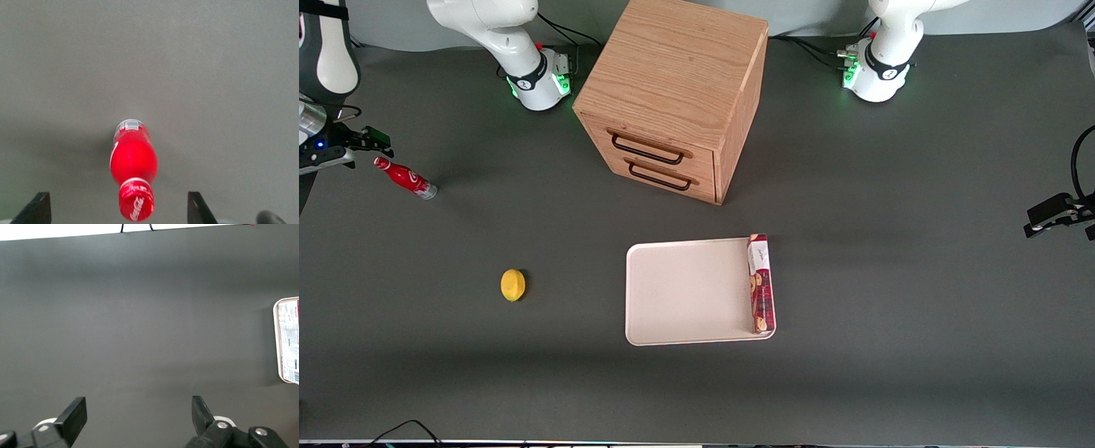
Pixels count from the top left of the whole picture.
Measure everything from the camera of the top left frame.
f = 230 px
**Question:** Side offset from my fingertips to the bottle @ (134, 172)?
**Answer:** Right by 0.5 inches.

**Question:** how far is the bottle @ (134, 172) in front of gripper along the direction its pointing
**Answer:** Around 1.5 inches.

